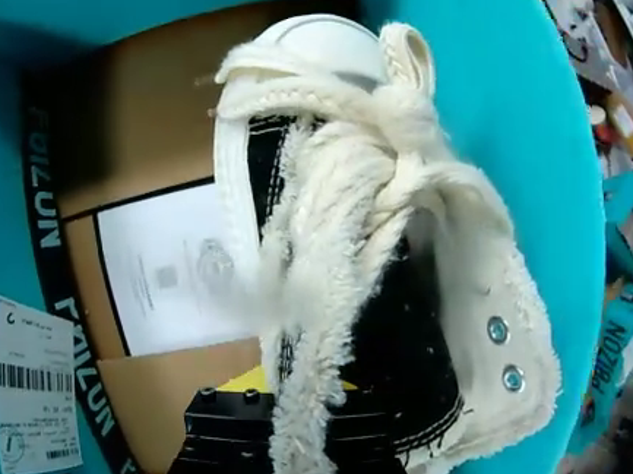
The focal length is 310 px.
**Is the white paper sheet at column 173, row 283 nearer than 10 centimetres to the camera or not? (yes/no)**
No

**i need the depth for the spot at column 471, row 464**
13.6 centimetres

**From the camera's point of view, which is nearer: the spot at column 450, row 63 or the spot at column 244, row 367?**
The spot at column 450, row 63

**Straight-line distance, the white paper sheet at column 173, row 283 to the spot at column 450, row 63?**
21.4 centimetres

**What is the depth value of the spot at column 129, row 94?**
18.3 centimetres

